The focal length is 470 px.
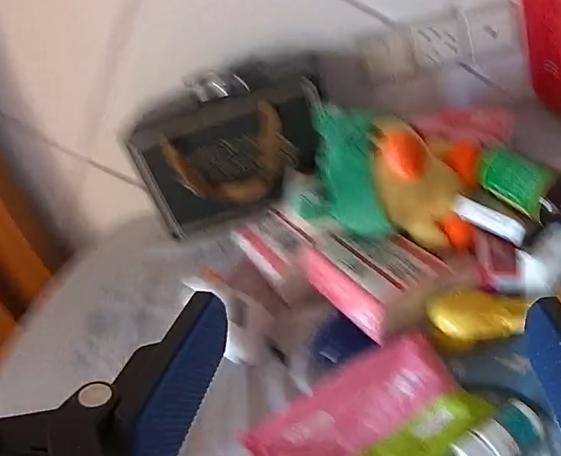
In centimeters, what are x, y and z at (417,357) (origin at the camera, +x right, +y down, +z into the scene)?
(10.4, 10.4, 35.0)

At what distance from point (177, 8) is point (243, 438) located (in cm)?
55.4

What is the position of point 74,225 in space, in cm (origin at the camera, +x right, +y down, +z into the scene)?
(-39.4, 0.4, 83.3)

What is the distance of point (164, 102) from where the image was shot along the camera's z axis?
656 millimetres

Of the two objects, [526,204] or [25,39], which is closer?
[526,204]

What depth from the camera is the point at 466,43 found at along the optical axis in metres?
0.61

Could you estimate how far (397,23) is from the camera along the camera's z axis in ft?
2.01

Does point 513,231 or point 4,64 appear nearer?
point 513,231

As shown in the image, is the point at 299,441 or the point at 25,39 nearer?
the point at 299,441

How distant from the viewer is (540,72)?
56.0 centimetres

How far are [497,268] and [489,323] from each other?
0.05 m

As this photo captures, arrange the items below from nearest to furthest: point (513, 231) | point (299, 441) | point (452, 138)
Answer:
point (299, 441)
point (513, 231)
point (452, 138)

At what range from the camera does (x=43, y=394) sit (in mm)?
523

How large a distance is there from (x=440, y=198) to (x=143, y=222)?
0.53 metres

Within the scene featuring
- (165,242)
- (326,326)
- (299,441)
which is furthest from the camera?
(165,242)

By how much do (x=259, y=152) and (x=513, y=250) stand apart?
34.5cm

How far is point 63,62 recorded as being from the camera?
655 mm

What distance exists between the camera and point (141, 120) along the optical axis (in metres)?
0.63

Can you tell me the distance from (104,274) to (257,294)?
31.7 centimetres

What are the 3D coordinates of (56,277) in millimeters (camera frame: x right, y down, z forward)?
(-405, 96, 775)

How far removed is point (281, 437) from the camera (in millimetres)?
347

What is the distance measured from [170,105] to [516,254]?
48.8cm

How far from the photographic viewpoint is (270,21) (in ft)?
2.03
